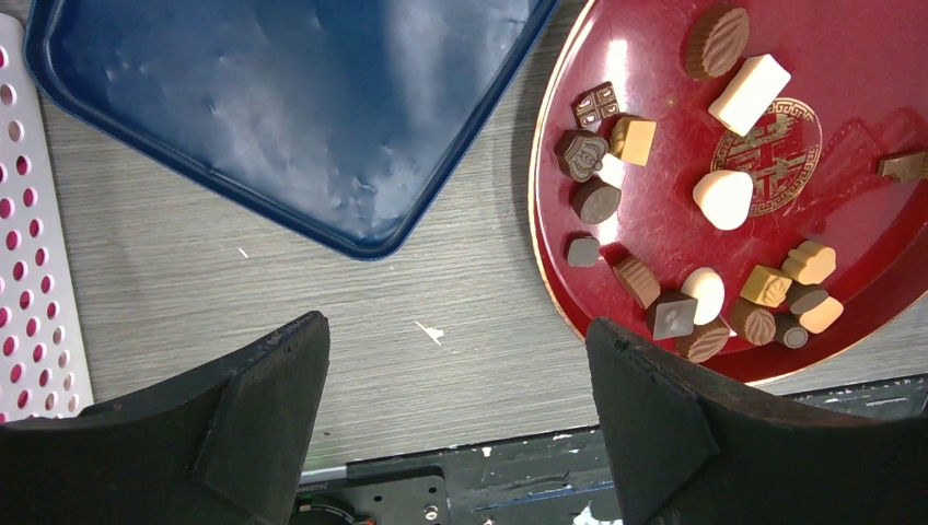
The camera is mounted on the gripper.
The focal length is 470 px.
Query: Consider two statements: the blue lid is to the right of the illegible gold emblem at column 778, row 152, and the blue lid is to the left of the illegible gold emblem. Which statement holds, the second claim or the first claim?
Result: the second claim
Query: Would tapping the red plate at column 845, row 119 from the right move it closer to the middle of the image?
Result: yes
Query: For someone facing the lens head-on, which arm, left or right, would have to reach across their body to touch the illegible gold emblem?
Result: right
